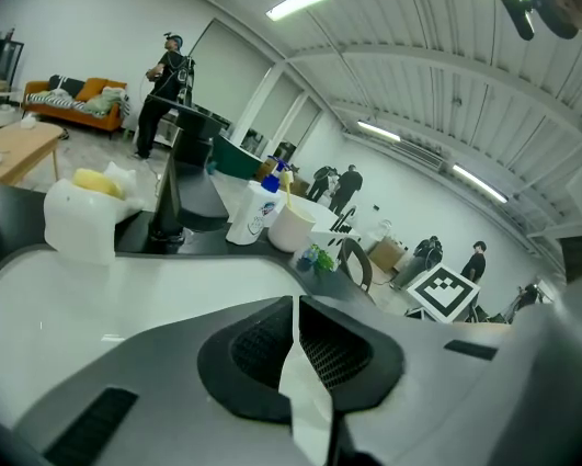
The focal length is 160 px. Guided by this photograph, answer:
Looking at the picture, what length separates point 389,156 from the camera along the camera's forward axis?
12.312ft

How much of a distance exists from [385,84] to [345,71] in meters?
0.795

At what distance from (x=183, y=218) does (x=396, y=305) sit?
304.0 centimetres

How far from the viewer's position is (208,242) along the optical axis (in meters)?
0.262

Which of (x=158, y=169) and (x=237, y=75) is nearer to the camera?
(x=158, y=169)

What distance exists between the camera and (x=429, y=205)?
317.3cm

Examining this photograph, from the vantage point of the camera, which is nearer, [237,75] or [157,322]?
[157,322]

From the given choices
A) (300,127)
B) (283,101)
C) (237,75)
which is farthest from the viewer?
(300,127)

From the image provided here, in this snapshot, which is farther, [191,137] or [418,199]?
[418,199]

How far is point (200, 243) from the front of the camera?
24.9 cm

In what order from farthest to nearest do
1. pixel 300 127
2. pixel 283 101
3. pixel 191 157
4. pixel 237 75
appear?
pixel 300 127 → pixel 283 101 → pixel 237 75 → pixel 191 157

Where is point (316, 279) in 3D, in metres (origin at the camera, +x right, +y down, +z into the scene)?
(0.055, 0.102, 0.359)

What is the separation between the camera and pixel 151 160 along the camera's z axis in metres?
1.736

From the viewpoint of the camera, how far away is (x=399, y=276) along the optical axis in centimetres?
278.4

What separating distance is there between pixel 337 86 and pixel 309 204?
10.353ft

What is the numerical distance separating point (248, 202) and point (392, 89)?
336.0 centimetres

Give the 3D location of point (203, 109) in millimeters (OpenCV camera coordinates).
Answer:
(-1748, -2387, 2499)

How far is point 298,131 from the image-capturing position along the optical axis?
12.852 ft

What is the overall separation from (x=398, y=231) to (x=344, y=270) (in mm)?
3589

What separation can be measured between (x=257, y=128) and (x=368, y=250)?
388.1 centimetres

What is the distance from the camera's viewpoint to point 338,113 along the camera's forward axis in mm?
3851

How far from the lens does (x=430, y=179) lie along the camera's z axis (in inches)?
122.55

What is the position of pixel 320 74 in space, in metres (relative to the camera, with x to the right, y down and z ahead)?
(0.638, -3.434, 2.620)
